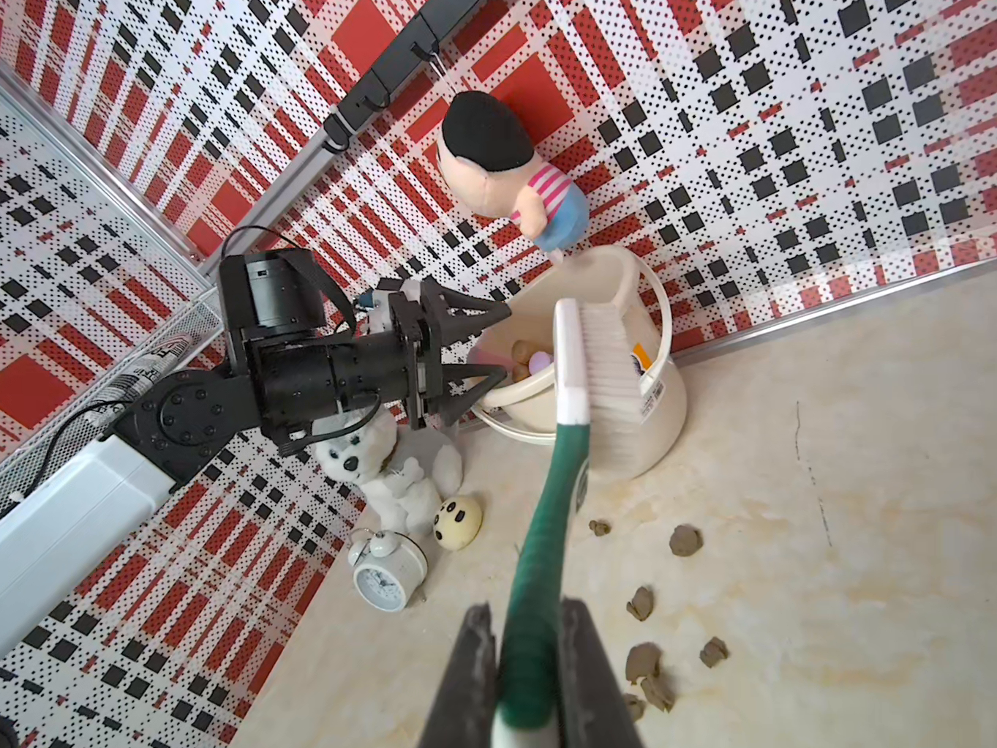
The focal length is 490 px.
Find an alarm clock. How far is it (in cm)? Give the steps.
Position in the image: (388, 561)
Opposite edges: (352, 545), (415, 589)
Span in the image = √((415 - 352)² + (589 - 545)²) = 77 px
Actual span ≈ 9.5 cm
Depth = focal length × actual span / span in the image = 490 × 9.5 / 77 = 60.5 cm
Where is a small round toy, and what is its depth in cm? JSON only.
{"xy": [461, 512], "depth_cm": 64.4}
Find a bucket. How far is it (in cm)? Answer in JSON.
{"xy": [597, 277], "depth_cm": 55.2}
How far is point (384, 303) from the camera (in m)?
0.47
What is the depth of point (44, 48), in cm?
65.0
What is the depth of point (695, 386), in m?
0.58
